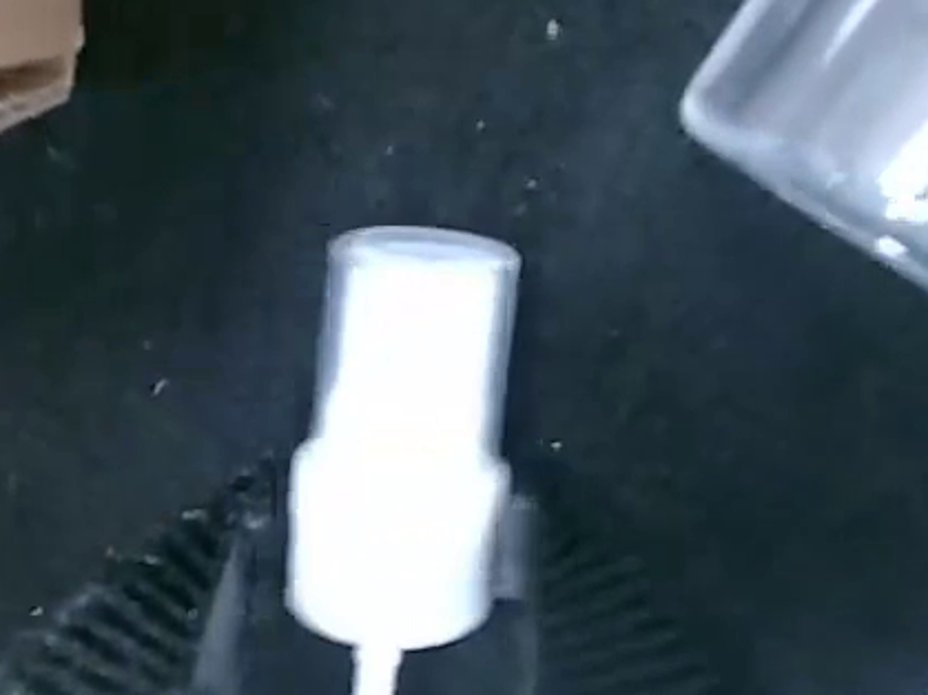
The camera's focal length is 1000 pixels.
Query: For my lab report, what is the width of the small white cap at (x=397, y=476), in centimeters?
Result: Around 2.1 cm.
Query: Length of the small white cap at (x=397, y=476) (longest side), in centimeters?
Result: Around 4.8 cm.
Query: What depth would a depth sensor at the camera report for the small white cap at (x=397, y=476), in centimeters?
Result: Around 11.0 cm.
